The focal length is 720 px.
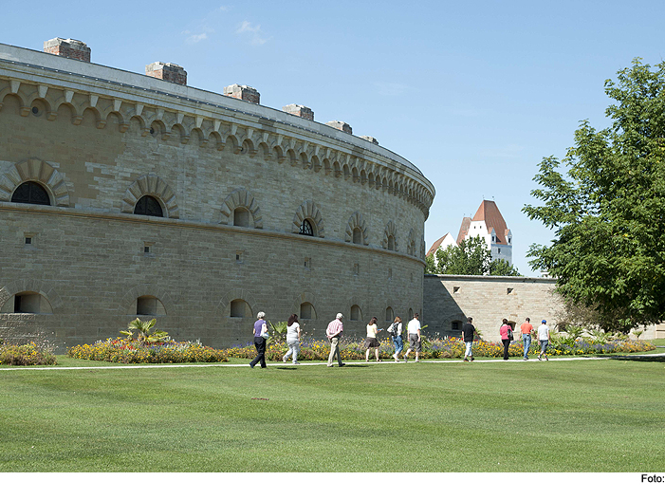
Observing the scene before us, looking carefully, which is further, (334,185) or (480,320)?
(480,320)

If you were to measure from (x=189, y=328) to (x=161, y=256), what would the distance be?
9.81ft

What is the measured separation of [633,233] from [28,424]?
70.2 feet

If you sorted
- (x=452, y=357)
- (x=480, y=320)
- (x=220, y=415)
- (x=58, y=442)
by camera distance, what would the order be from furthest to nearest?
(x=480, y=320), (x=452, y=357), (x=220, y=415), (x=58, y=442)

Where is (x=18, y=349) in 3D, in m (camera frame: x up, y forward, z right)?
(-2.82, 20.33, -8.84)

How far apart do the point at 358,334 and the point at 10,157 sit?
18200 mm

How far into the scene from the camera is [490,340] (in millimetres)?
51741

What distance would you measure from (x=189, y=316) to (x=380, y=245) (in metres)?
13.9

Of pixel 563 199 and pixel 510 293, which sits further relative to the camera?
pixel 510 293

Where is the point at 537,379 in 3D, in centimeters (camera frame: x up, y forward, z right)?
(-338, 1873, 531)

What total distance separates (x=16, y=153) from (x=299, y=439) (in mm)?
19489

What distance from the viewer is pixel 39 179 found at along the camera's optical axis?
25042mm

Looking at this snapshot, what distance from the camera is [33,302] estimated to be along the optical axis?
81.7ft

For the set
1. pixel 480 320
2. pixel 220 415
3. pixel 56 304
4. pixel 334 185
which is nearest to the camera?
pixel 220 415

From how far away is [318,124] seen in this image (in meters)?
35.0

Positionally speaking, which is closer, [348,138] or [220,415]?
[220,415]

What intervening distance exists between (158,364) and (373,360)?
802cm

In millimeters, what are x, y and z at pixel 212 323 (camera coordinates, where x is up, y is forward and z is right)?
(-2967, 28787, -4801)

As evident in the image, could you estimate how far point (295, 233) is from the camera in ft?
107

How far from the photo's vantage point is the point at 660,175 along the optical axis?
25.6m

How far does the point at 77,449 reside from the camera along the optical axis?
320 inches

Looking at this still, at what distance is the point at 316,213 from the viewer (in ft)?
111

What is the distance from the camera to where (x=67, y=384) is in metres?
14.7
